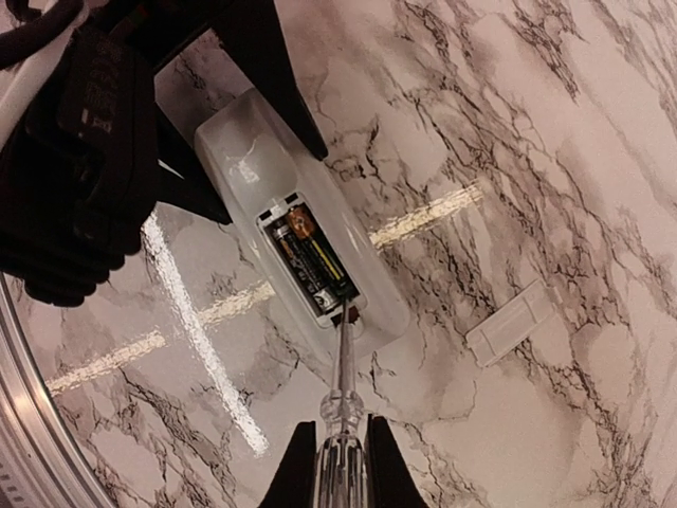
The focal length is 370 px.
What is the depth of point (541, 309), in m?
0.18
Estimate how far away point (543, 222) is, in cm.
18.0
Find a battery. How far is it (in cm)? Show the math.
Location: (307, 274)
Opposite edges: (273, 224), (331, 309)
Size in the image = √((331 - 273)² + (309 - 224)²) = 103 px
True size ≈ 4.4 cm
Depth = focal length · true size / size in the image = 370 · 4.4 / 103 = 15.8 cm
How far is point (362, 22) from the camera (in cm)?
17.8
